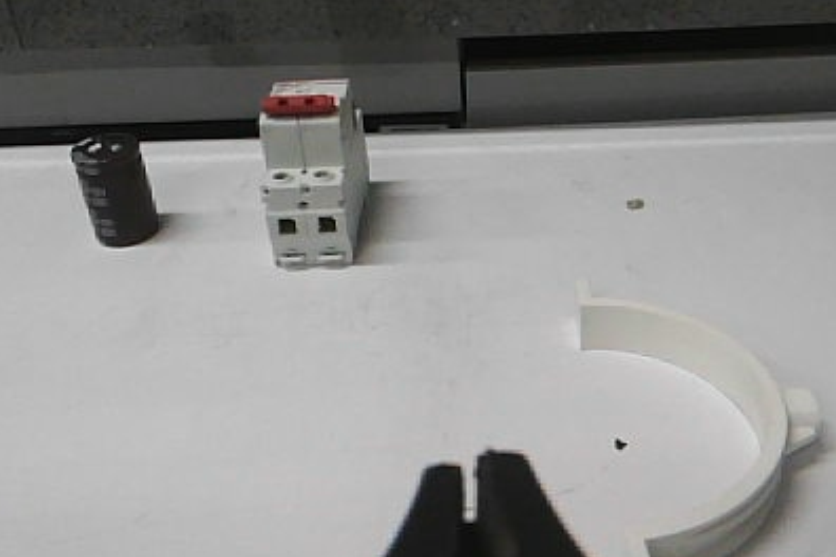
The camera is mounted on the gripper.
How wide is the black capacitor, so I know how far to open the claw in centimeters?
2.8cm

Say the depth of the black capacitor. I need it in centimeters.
47.2cm

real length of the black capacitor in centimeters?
5.1cm

